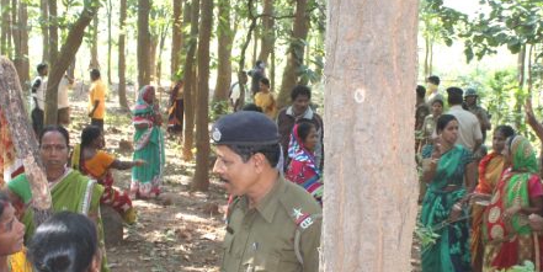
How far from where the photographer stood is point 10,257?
10.3 feet

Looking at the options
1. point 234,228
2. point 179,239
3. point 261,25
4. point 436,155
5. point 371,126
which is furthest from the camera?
point 261,25

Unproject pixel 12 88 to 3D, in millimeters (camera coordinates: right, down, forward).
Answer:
(-1228, -227, 3265)

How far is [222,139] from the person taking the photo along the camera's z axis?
2745mm

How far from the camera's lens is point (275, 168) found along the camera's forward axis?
288 centimetres

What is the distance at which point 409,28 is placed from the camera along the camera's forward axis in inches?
65.2

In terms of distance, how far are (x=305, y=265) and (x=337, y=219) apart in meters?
1.08

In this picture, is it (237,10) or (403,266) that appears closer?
(403,266)

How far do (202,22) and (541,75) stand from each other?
6.00 meters

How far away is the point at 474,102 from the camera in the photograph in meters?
10.3

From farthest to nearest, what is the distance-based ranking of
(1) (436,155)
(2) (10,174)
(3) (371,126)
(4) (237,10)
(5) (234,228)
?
(4) (237,10) → (1) (436,155) → (2) (10,174) → (5) (234,228) → (3) (371,126)

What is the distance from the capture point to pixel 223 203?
989 centimetres

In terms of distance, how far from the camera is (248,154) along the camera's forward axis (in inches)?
109

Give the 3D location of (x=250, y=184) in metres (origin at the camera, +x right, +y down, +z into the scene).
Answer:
(-0.09, 0.20, 2.82)

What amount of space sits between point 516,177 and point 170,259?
3823 millimetres

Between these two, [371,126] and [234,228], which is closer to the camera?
[371,126]

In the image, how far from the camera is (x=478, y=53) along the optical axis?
6936 mm

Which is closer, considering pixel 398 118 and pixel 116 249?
pixel 398 118

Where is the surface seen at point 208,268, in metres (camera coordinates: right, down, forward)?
(-0.67, 1.43, 7.25)

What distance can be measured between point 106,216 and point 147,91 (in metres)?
2.70

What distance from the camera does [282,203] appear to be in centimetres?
282

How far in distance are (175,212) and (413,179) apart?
790cm

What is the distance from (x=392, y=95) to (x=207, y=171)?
889cm
